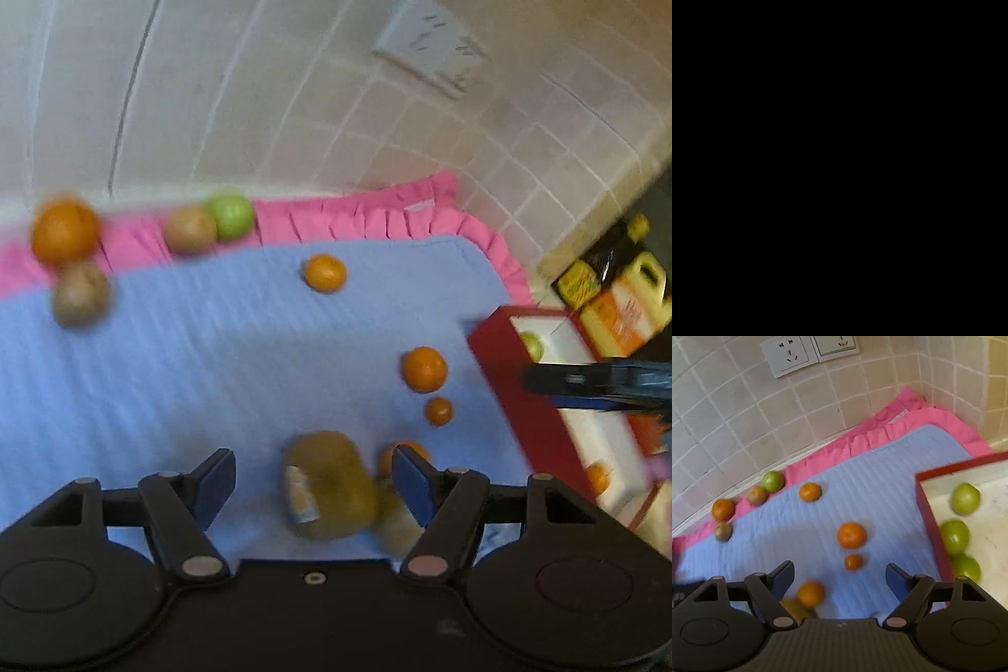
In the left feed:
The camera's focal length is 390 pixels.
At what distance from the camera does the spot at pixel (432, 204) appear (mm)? Approximately 562 millimeters.
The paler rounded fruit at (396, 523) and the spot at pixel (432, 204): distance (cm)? Approximately 48.2 centimeters.
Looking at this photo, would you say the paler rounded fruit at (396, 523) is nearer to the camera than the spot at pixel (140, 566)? No.
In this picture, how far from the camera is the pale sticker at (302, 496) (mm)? Approximately 199 millimeters.
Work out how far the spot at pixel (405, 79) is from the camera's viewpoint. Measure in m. Approximately 0.355 meters.
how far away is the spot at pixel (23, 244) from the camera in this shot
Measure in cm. Approximately 22.7 centimeters.
